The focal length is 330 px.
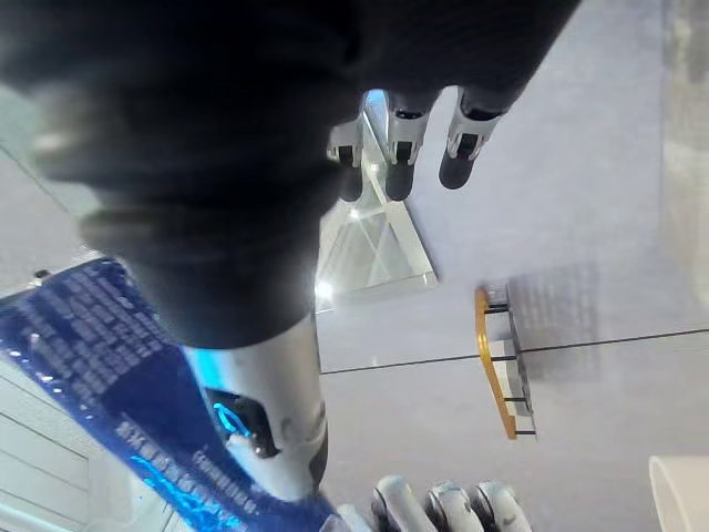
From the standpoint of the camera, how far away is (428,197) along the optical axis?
437 millimetres

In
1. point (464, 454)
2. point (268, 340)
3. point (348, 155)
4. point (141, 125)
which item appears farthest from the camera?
point (464, 454)

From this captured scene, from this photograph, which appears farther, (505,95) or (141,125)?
(505,95)

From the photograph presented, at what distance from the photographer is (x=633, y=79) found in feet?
1.02

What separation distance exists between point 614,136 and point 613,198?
75mm

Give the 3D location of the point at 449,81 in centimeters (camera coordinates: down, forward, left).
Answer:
(-3.9, 6.6, -2.0)

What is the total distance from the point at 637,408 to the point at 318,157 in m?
0.84

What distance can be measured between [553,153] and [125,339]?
43.3cm

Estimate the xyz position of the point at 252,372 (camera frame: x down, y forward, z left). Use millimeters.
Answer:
(22, 79, 23)

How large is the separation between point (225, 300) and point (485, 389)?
72.1cm

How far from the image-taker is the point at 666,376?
1.832ft

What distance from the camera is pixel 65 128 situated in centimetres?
4.4

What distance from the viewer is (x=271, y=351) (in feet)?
0.26

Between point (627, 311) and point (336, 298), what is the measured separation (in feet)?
1.47

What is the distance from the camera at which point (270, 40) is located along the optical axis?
4.4 centimetres

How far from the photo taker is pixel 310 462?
107 millimetres

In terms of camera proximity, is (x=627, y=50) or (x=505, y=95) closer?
(x=505, y=95)

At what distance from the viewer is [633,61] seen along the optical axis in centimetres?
30.0

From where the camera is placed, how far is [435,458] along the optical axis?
0.94m

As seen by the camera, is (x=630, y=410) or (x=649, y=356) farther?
(x=630, y=410)

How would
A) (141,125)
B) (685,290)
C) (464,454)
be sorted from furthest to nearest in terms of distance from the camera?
(464,454)
(685,290)
(141,125)

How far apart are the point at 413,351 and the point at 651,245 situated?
0.39m

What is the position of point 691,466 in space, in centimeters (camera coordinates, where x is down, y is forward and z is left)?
(12.0, 20.5, -22.0)
